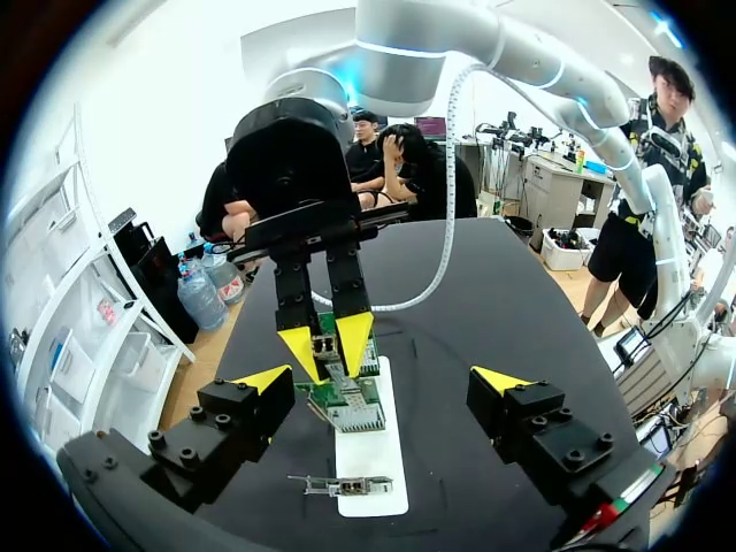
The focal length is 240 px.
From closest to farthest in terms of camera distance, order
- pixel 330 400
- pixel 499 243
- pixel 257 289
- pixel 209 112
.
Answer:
pixel 330 400
pixel 257 289
pixel 499 243
pixel 209 112

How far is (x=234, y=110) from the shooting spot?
1.940m

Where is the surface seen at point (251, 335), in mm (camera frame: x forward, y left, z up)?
(402, 241, -101)

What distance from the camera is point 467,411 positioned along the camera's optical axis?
272mm

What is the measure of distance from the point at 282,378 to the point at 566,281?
1984 mm

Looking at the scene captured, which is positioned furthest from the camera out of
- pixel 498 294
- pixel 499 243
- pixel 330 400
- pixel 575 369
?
pixel 499 243

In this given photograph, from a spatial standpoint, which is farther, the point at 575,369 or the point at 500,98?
the point at 500,98

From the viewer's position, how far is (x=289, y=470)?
22.1cm

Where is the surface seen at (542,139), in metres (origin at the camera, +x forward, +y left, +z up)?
(1.458, -1.389, 1.210)

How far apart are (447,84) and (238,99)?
2381mm

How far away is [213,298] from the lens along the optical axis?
1.360 meters

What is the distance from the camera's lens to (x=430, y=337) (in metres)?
0.372

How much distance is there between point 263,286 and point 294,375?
25.8 centimetres

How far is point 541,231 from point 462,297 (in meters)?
1.730

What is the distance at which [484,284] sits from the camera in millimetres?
451

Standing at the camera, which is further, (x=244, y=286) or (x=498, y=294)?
(x=244, y=286)

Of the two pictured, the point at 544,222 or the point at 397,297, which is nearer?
the point at 397,297

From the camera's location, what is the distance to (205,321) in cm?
133.4

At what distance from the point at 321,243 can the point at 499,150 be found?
8.213ft

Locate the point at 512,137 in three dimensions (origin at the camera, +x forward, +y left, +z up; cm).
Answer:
(151.1, -108.7, 118.1)

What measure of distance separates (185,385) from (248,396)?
1.657 metres

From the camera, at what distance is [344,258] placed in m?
0.169

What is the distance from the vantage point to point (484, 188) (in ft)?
7.624
